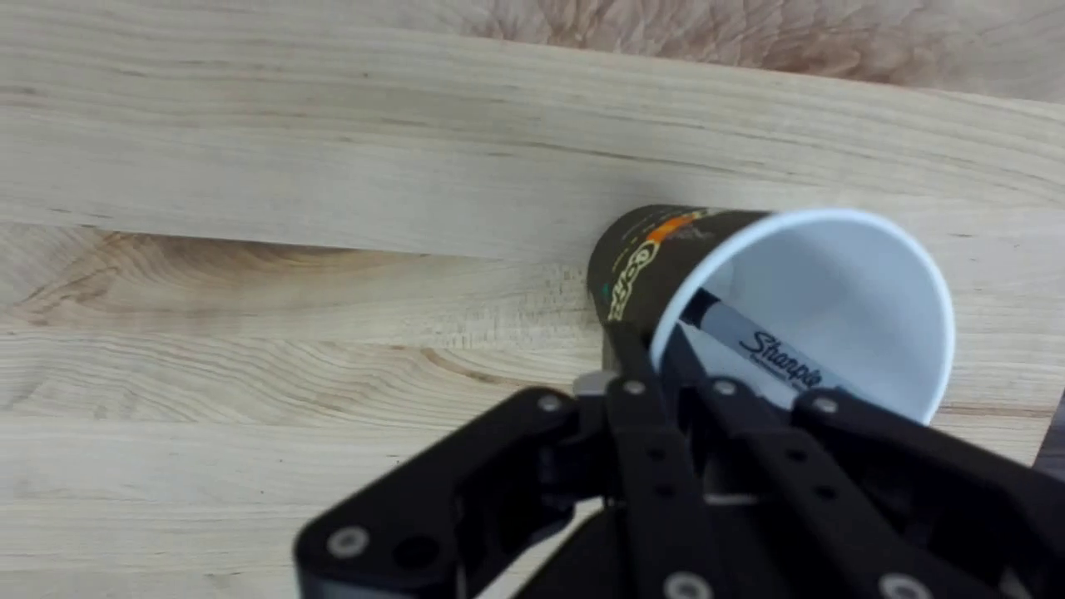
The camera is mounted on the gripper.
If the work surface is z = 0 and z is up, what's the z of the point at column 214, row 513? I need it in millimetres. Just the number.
0
